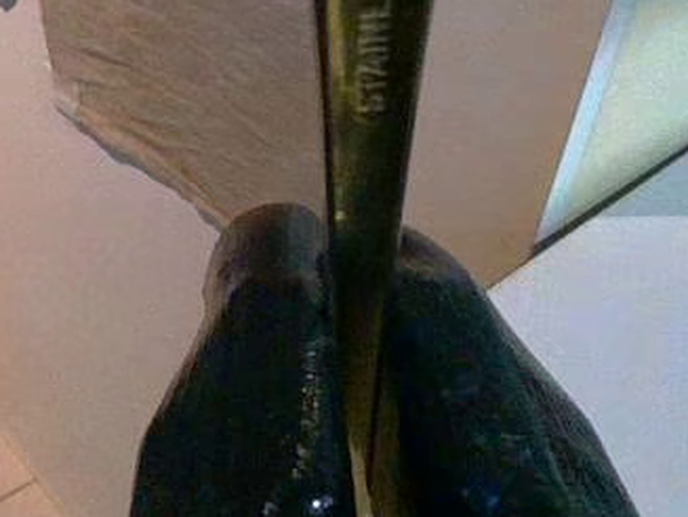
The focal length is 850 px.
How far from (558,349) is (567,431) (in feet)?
0.819

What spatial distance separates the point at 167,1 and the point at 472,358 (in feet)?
1.518

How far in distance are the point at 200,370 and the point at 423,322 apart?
0.063ft

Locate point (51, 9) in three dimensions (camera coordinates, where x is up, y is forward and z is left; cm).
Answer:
(19.0, 62.0, 22.3)

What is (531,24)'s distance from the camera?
0.317 metres

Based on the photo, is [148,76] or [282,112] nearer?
[282,112]

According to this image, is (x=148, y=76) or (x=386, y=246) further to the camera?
(x=148, y=76)

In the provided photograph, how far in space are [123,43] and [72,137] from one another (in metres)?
0.157

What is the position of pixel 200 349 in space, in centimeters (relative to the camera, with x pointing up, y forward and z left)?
(-0.7, 7.1, 1.2)

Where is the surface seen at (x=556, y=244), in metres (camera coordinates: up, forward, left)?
(0.006, 0.361, -0.087)

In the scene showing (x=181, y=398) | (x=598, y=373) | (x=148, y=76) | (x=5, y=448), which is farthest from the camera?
(x=5, y=448)

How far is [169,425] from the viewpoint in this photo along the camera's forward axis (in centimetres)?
6.5

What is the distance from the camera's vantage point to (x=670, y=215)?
39.4 centimetres

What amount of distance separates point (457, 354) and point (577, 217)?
0.327 metres

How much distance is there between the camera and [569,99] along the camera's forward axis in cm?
32.1

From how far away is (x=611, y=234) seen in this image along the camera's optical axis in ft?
1.225

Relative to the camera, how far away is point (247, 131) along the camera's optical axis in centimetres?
47.2

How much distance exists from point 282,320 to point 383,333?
0.035 feet

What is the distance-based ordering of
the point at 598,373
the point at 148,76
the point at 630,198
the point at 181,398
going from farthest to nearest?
1. the point at 148,76
2. the point at 630,198
3. the point at 598,373
4. the point at 181,398

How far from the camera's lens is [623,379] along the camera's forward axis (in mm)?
303

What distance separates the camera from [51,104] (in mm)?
693

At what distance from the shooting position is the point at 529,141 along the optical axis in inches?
13.35
